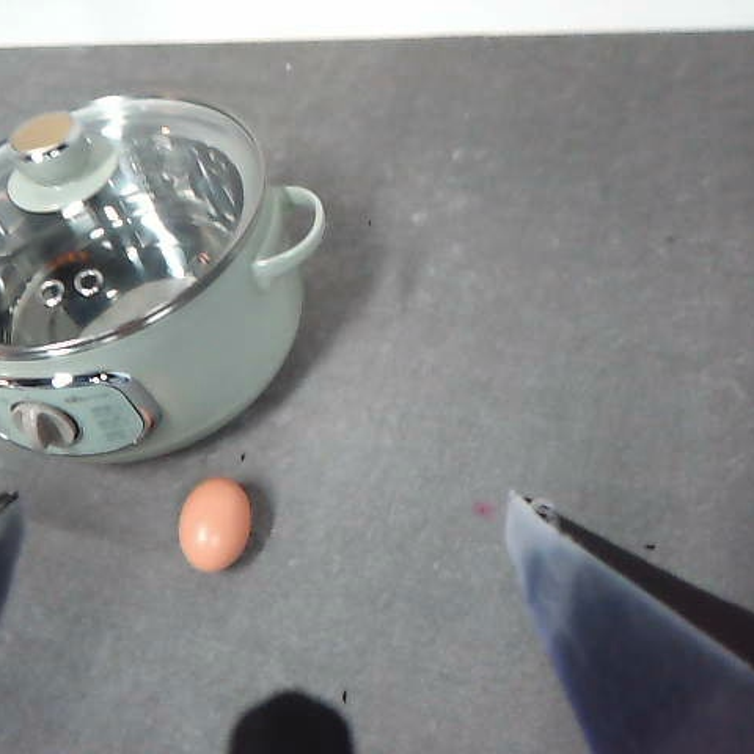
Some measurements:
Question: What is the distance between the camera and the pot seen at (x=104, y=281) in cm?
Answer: 53.6 centimetres

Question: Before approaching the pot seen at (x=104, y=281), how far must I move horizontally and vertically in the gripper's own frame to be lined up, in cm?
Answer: Left: 13.4 centimetres; down: 5.6 centimetres

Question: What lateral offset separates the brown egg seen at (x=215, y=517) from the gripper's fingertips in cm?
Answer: Left: 3.8 centimetres

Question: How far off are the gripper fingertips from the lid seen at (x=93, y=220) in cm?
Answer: 42.3 centimetres

